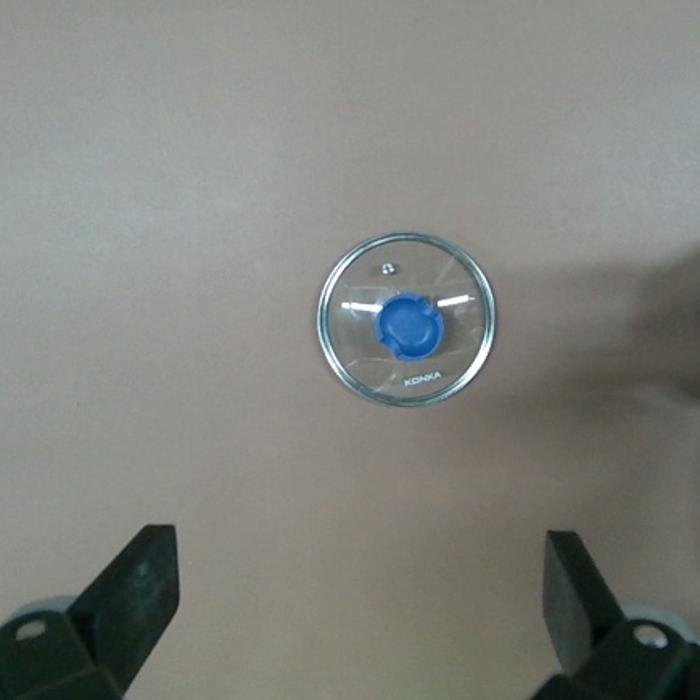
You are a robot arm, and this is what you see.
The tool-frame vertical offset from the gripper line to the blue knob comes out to 3.2 cm up.
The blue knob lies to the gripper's right.
